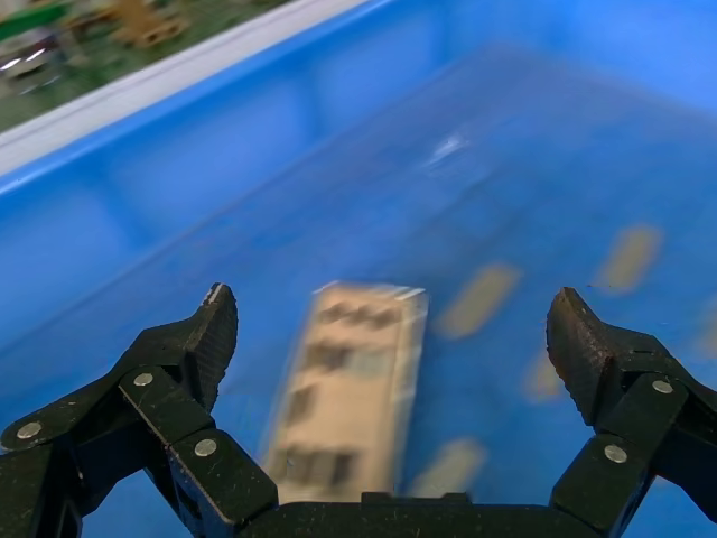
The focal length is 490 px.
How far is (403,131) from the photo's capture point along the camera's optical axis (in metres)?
0.337

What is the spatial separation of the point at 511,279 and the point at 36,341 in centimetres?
24.3

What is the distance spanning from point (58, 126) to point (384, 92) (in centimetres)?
22.9

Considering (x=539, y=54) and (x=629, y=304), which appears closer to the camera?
(x=629, y=304)

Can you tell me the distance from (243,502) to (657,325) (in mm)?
217

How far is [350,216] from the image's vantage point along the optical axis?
0.947 feet

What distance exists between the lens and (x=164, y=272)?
27.0 cm

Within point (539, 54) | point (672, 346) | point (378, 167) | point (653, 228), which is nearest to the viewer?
point (672, 346)

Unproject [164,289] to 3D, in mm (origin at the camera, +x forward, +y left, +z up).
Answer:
(263, 104, -11)

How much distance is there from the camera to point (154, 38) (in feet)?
7.501

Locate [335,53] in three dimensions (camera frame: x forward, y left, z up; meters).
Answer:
(0.295, 0.014, 0.130)

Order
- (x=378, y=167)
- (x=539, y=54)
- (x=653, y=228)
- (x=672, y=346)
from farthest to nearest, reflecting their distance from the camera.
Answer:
(x=539, y=54) → (x=378, y=167) → (x=653, y=228) → (x=672, y=346)

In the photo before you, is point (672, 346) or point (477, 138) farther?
point (477, 138)

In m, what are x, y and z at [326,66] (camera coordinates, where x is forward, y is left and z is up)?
(0.296, 0.019, 0.122)

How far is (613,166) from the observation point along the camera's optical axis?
11.69 inches

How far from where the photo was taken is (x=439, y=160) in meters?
0.315

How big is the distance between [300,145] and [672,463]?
0.871ft

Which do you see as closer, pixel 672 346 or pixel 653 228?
pixel 672 346

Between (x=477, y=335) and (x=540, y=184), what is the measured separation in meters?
0.118

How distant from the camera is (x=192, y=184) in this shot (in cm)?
27.3

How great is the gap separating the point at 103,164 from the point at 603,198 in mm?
268

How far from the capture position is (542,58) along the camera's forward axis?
38.0cm

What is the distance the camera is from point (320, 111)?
31.2 centimetres
